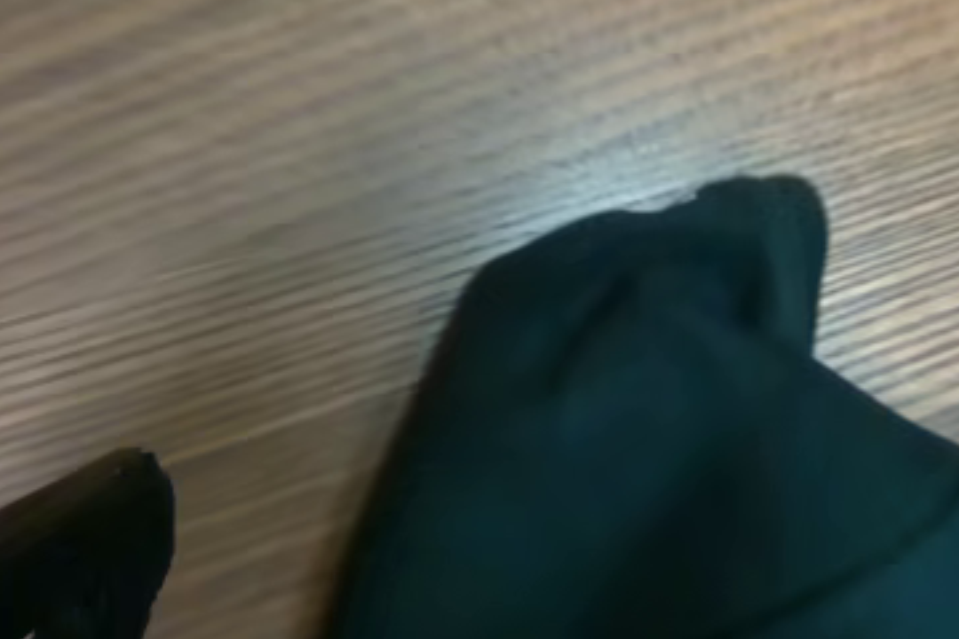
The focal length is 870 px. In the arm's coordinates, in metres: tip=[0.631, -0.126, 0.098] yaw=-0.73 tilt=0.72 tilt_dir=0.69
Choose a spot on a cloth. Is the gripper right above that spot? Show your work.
Cloth: at (656, 501)
Where the gripper would land: (529, 461)
Gap right in the image ≈ 0.028 m
Gap up in the image ≈ -0.009 m
Image right, in the arm's axes = (cos(yaw), sin(yaw)) = (cos(-0.73), sin(-0.73)) = (0.745, -0.667)
Image up, in the arm's axes = (-sin(yaw), cos(yaw)) = (0.667, 0.745)
Move = gap right · image right + gap up · image up = 0.028 · (0.745, -0.667) + (-0.009) · (0.667, 0.745) = (0.015, -0.025) m
Target = tip + move = (0.631, -0.126) + (0.015, -0.025) = (0.646, -0.151) m
Length of the move = √(0.015² + (-0.025)²) = 0.029 m
Lined up (within 0.02 m)? 0.029 ≥ 0.02, so no
